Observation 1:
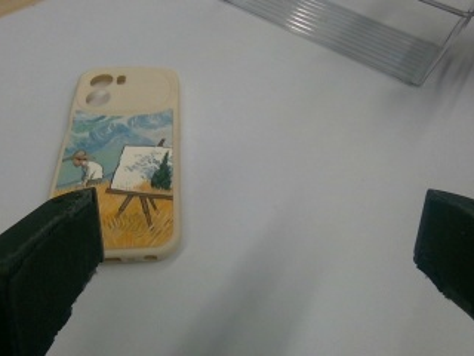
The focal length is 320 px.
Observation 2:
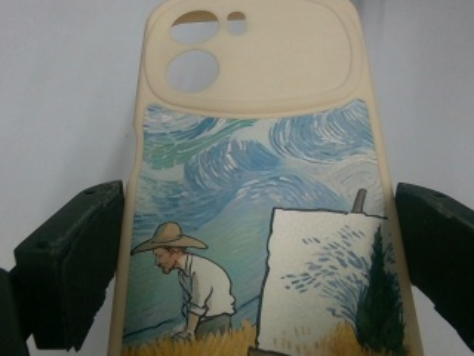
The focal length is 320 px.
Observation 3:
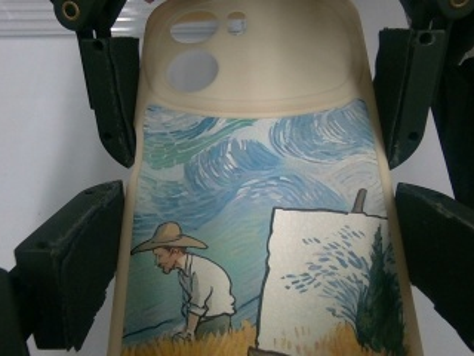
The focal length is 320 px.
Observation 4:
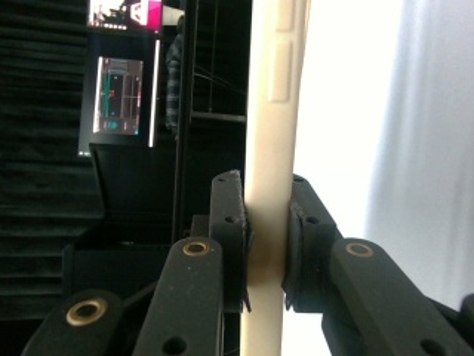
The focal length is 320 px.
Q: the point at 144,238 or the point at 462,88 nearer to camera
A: For the point at 144,238 versus the point at 462,88, closer to the camera is the point at 462,88.
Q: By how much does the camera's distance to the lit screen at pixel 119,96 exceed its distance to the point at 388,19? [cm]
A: How much farther the lit screen at pixel 119,96 is than the point at 388,19 from the camera: 136.1 centimeters.
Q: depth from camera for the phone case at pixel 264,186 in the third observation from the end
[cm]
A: The estimated depth of the phone case at pixel 264,186 in the third observation from the end from the camera is 8.6 centimeters.
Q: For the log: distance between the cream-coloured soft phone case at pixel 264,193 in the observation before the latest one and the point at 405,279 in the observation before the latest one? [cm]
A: The cream-coloured soft phone case at pixel 264,193 in the observation before the latest one and the point at 405,279 in the observation before the latest one sit about 4.0 centimeters from each other.
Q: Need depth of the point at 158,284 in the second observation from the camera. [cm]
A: From where the picture was taken, the point at 158,284 in the second observation is about 7.6 centimeters away.
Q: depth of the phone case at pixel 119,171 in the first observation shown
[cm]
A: Along the camera's viewing axis, the phone case at pixel 119,171 in the first observation shown is 21.5 centimeters out.
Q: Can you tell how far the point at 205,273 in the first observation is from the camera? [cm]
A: Measured from the camera, the point at 205,273 in the first observation is 19.3 centimeters away.
